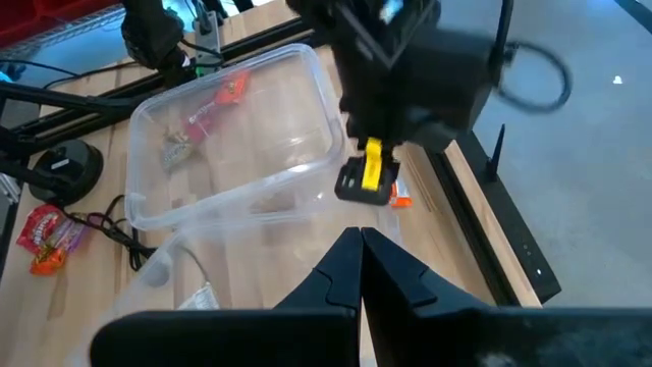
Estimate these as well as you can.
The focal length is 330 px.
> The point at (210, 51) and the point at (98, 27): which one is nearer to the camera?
the point at (210, 51)
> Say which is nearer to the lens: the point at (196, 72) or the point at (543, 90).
the point at (196, 72)
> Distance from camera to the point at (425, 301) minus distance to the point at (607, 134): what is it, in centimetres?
-122.5 cm
